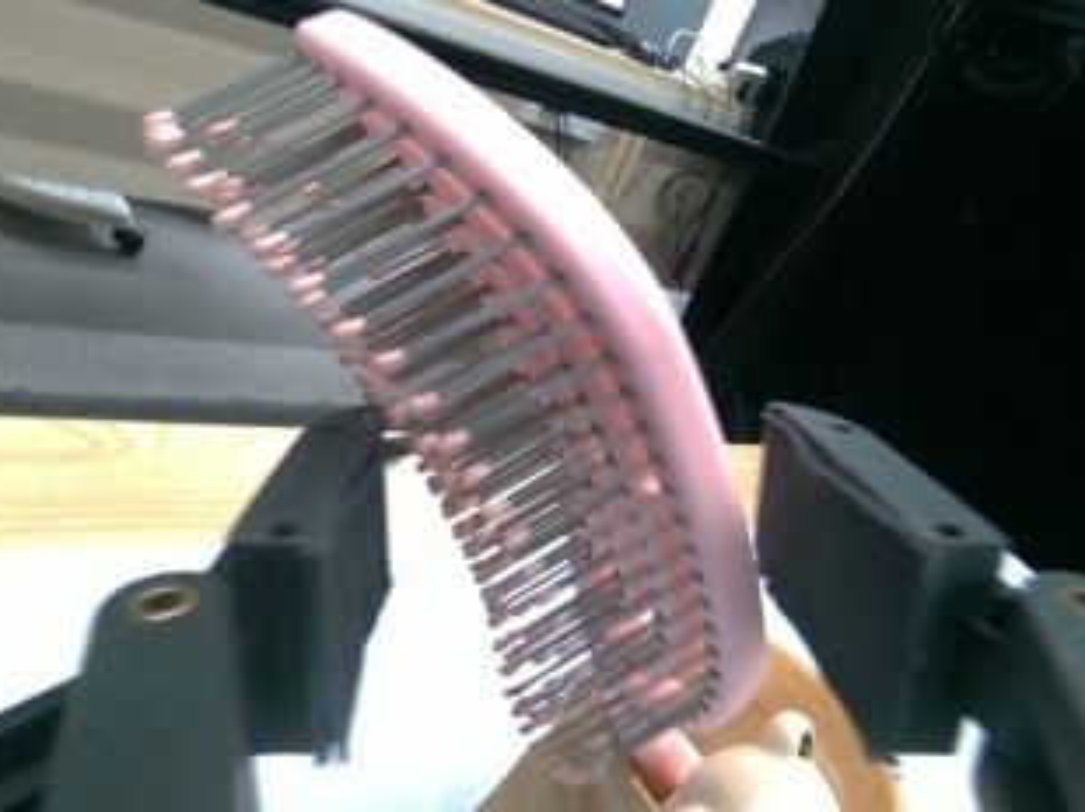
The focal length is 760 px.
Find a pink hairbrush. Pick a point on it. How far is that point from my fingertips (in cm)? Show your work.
Where the fingertips would meet: pixel (559, 470), depth ≈ 11.4 cm
Pink hairbrush: pixel (460, 267), depth ≈ 8.0 cm
Ahead = object depth − fingertip depth = 8.0 − 11.4 = -3.4 cm
Right of the fingertips ≈ -1.3 cm
Down from the fingertips ≈ -2.3 cm
Total distance = √(ahead² + right² + down²) = √((-3.4)² + (-1.3)² + (-2.3)²) = 4.3 cm
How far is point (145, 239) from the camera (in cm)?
171.6
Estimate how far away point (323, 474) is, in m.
0.083
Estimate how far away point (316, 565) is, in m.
0.070
